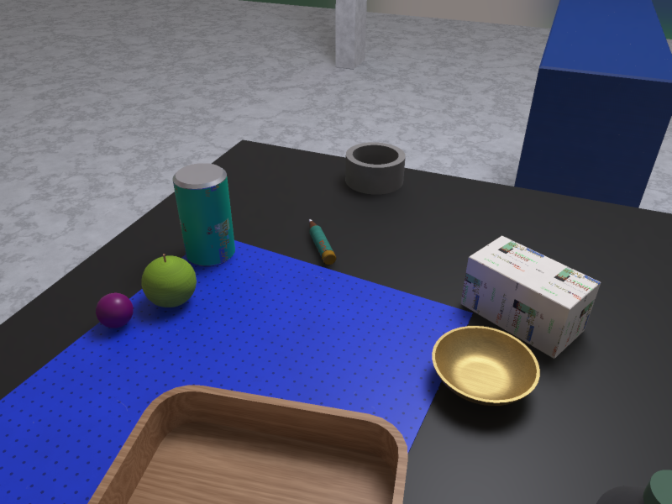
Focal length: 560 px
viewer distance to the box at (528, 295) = 60.6 centimeters
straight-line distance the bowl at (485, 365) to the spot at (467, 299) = 10.3 centimeters
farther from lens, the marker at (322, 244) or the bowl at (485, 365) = the marker
